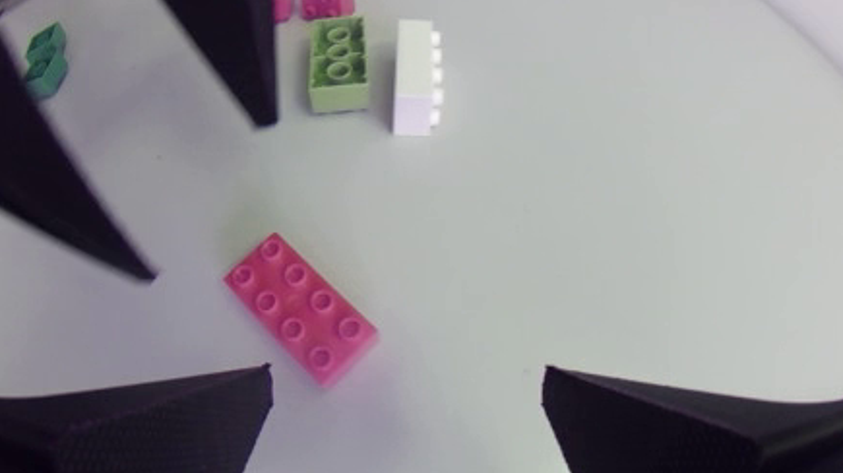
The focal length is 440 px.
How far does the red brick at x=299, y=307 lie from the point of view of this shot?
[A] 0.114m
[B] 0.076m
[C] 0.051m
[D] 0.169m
[D] 0.169m
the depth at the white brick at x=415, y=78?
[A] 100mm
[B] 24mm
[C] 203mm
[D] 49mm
[C] 203mm
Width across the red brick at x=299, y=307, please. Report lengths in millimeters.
30mm.
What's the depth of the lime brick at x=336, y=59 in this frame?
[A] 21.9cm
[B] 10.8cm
[A] 21.9cm
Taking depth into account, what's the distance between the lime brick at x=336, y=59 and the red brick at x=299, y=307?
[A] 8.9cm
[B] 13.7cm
[B] 13.7cm
